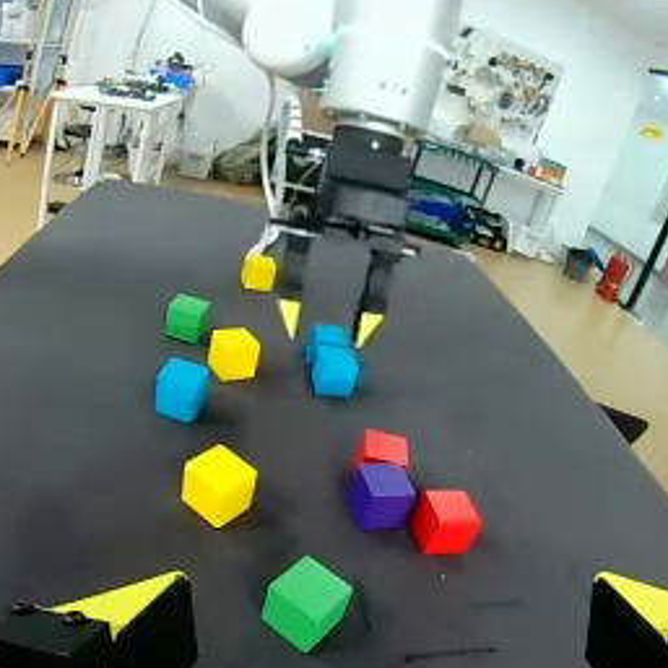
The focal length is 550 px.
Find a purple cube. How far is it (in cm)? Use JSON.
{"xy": [380, 487], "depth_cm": 33.0}
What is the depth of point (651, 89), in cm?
448.5
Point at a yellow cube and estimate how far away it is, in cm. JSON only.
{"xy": [219, 484], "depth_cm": 28.3}
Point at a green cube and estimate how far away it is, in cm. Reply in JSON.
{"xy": [305, 604], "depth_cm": 23.7}
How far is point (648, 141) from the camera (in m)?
4.511
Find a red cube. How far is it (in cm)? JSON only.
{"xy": [443, 513], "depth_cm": 32.8}
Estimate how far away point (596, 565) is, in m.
0.378
